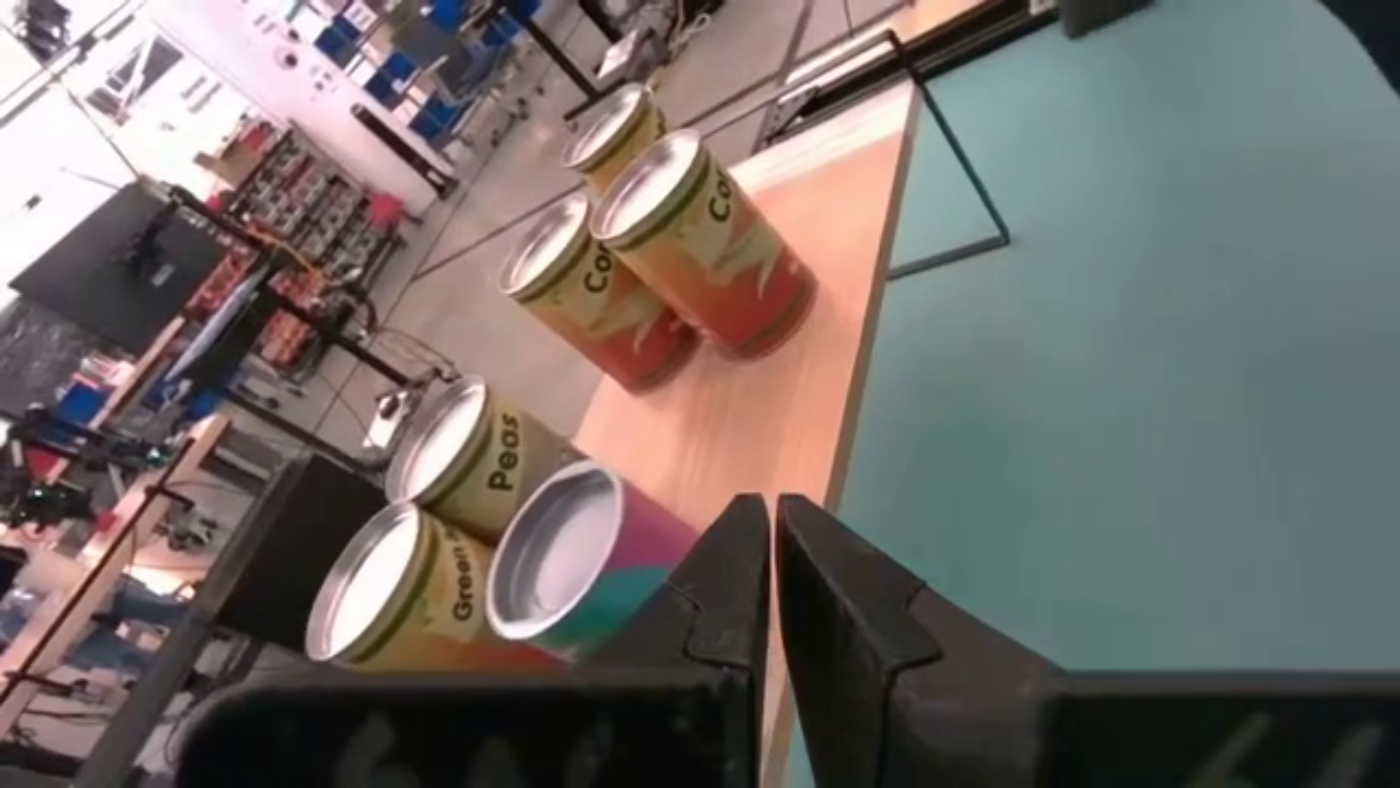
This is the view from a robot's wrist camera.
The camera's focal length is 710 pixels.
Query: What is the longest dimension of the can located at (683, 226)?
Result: 4.5 inches
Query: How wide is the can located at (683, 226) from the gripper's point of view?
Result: 2.3 inches
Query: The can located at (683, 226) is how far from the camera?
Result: 12.3 inches
